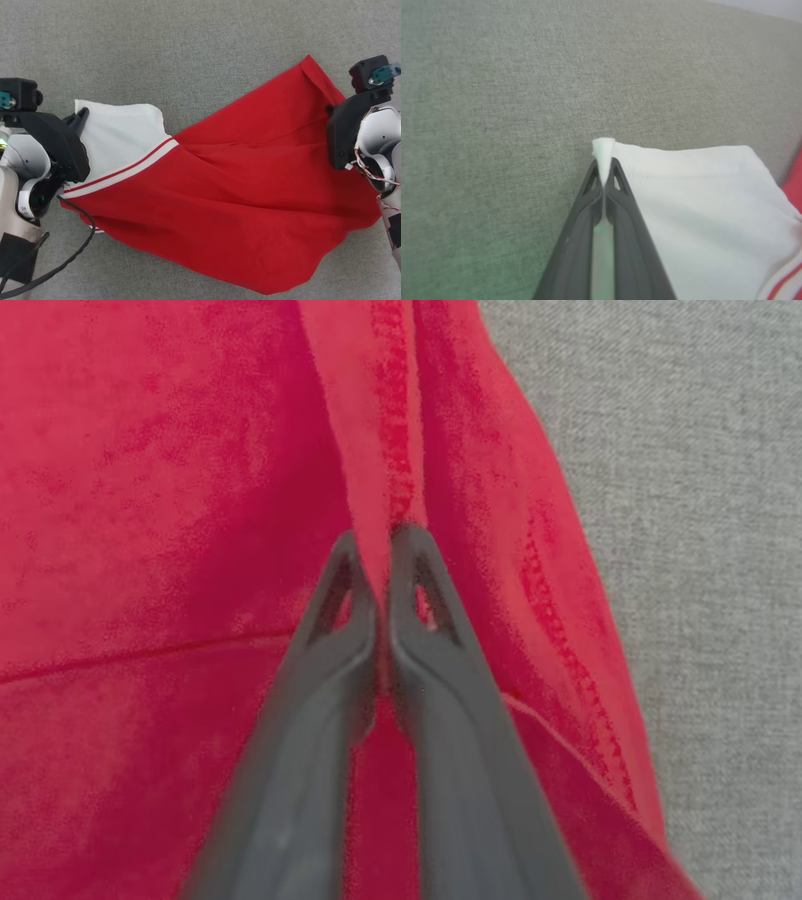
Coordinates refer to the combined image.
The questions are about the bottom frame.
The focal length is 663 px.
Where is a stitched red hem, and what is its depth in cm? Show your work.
Position in the image: (378, 301)
Edge pixels: (311, 351), (414, 336)
Span in pixels = sqrt((414 - 311)^2 + (351 - 336)^2) = 104 px
Physical span ≈ 1.8 cm
Distance from the camera = focal length * physical span / span in pixels = 663 * 1.8 / 104 = 11.5 cm
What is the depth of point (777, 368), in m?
0.144
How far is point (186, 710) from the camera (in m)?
0.111
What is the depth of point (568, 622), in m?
0.118
